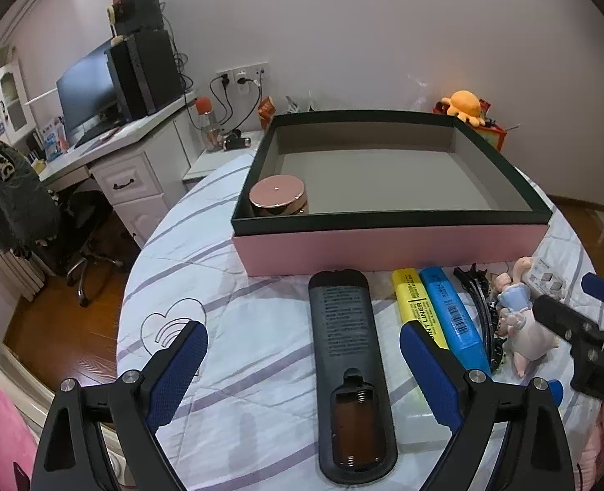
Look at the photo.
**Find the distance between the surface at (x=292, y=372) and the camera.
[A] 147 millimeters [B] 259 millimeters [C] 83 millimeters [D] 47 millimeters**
[A]

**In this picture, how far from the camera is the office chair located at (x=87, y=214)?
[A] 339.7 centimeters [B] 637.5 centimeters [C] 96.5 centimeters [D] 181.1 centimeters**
[C]

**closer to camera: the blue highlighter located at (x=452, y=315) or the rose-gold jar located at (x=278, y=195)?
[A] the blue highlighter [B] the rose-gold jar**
[A]

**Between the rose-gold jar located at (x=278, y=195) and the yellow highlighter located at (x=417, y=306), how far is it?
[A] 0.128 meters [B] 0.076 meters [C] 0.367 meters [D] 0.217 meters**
[A]

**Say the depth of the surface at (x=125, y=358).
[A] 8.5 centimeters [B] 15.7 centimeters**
[B]

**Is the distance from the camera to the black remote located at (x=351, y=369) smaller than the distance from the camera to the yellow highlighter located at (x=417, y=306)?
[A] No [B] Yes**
[B]

